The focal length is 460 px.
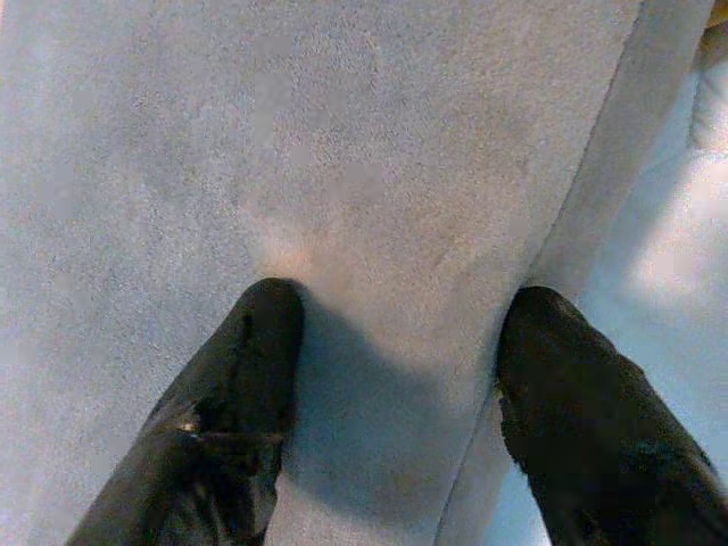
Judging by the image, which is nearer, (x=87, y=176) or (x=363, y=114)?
(x=363, y=114)

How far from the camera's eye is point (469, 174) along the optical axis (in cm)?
8.8

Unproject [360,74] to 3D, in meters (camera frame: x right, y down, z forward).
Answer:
(-0.001, -0.040, 0.095)

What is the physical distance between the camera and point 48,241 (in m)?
0.128

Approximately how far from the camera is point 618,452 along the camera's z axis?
0.203 ft

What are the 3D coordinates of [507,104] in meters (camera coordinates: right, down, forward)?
(0.027, -0.031, 0.085)

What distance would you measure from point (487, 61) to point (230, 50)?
5.9 centimetres

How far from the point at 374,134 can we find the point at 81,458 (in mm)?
115

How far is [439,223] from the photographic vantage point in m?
0.090

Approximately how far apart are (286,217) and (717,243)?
130mm

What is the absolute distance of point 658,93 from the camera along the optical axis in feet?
0.275

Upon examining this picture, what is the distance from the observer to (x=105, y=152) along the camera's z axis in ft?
0.400

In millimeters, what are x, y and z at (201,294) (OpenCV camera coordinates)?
(-39, 6, 110)

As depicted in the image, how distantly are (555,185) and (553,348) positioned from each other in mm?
30

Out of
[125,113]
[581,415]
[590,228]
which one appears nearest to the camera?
[581,415]

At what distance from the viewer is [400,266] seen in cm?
9.2

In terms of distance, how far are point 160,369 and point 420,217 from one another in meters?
0.075

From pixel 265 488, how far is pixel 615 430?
0.168 ft

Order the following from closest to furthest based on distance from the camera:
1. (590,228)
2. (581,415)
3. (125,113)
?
(581,415)
(590,228)
(125,113)

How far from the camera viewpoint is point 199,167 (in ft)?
0.361

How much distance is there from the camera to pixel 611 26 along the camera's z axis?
0.260ft

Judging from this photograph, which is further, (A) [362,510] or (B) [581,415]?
(A) [362,510]
